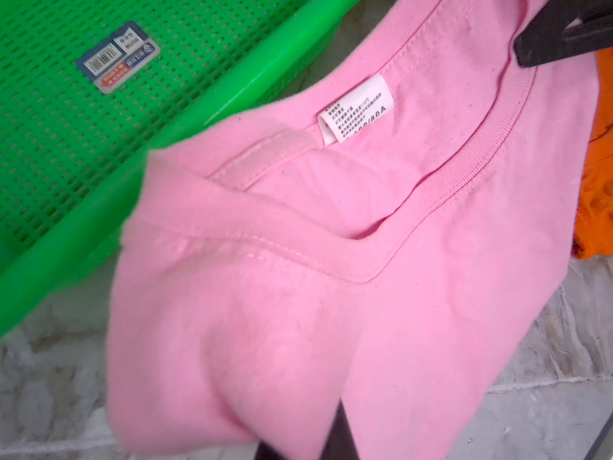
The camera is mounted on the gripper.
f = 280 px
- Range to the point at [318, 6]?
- 14.1 centimetres
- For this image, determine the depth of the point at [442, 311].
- 15.4 centimetres
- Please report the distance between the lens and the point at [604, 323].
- 23.6 centimetres
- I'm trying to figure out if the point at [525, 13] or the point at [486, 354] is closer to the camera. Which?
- the point at [525, 13]
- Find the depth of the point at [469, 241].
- 15.7 centimetres
